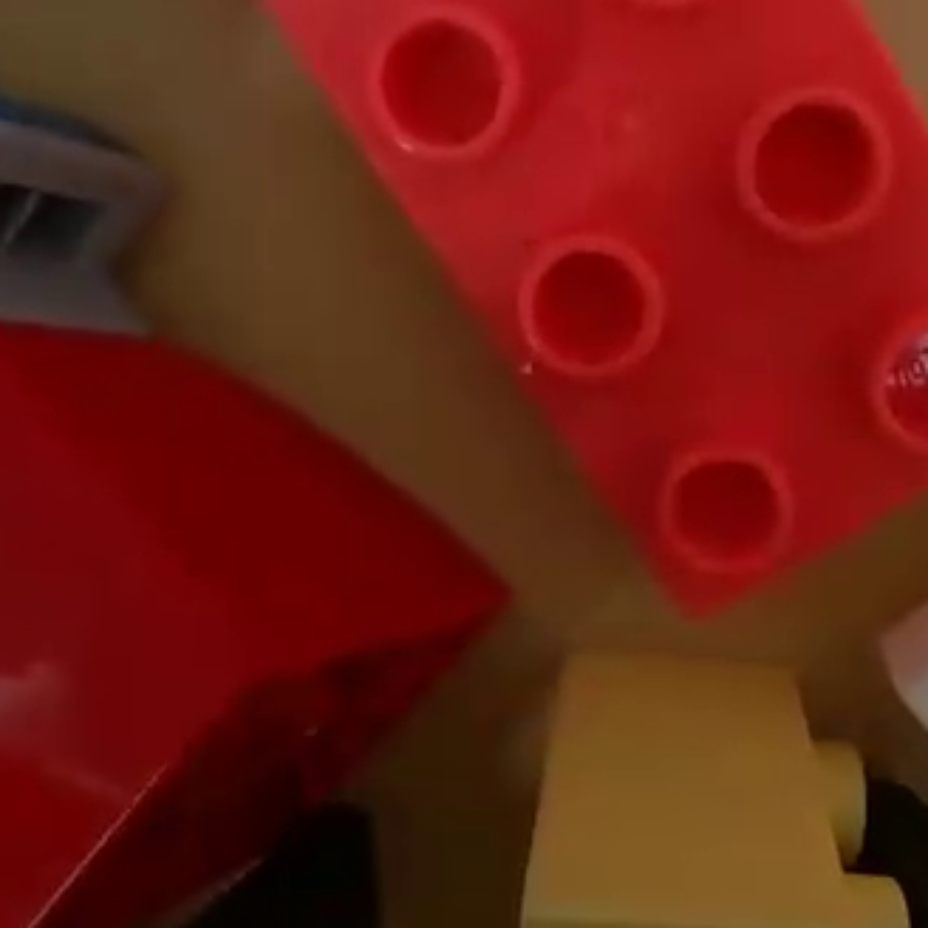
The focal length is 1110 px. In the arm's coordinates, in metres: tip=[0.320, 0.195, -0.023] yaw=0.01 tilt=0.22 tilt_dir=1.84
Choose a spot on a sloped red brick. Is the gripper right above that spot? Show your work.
Sloped red brick: pixel (108, 621)
Going straight down, the gripper lands at: (615, 858)
Gap right in the picture ~ -0.026 m
Gap up in the picture ~ 0.033 m
Picture right, in the arm's axes = (cos(yaw), sin(yaw)) = (cos(0.01), sin(0.01)) = (1.000, 0.010)
Picture up, in the arm's axes = (-sin(yaw), cos(yaw)) = (-0.010, 1.000)
Move = gap right * picture right + gap up * picture up = -0.026 * (1.000, 0.010) + 0.033 * (-0.010, 1.000) = (-0.026, 0.033) m
Goal = tip + move = (0.320, 0.195) + (-0.026, 0.033) = (0.294, 0.228) m
Length of the move = sqrt((-0.026)**2 + 0.033**2) = 0.042 m
Lined up (within 0.02 m)? 0.042 >= 0.02, so no
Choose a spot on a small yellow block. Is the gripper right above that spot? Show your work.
Small yellow block: pixel (686, 903)
Going straight down, the gripper lands at: (615, 858)
Gap right in the picture ~ 0.006 m
Gap up in the picture ~ 0.016 m (measured parallel to the ground, though from here the point appears below the landing spot)
Picture right, in the arm's axes = (cos(yaw), sin(yaw)) = (cos(0.01), sin(0.01)) = (1.000, 0.010)
Picture up, in the arm's axes = (-sin(yaw), cos(yaw)) = (-0.010, 1.000)
Move = gap right * picture right + gap up * picture up = 0.006 * (1.000, 0.010) + 0.016 * (-0.010, 1.000) = (0.006, 0.016) m
Goal = tip + move = (0.320, 0.195) + (0.006, 0.016) = (0.326, 0.211) m
Length of the move = sqrt(0.006**2 + 0.016**2) = 0.017 m
Lined up (within 0.02 m)? 0.017 < 0.02, so yes
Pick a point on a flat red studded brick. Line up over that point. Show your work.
Flat red studded brick: pixel (615, 165)
Going straight down, the gripper lands at: (615, 858)
Gap right in the picture ~ 0.002 m
Gap up in the picture ~ 0.058 m
Picture right, in the arm's axes = (cos(yaw), sin(yaw)) = (cos(0.01), sin(0.01)) = (1.000, 0.010)
Picture up, in the arm's axes = (-sin(yaw), cos(yaw)) = (-0.010, 1.000)
Move = gap right * picture right + gap up * picture up = 0.002 * (1.000, 0.010) + 0.058 * (-0.010, 1.000) = (0.001, 0.058) m
Goal = tip + move = (0.320, 0.195) + (0.001, 0.058) = (0.321, 0.253) m
Length of the move = sqrt(0.001**2 + 0.058**2) = 0.058 m
Lined up already (within 0.02 m)? 0.058 >= 0.02, so no
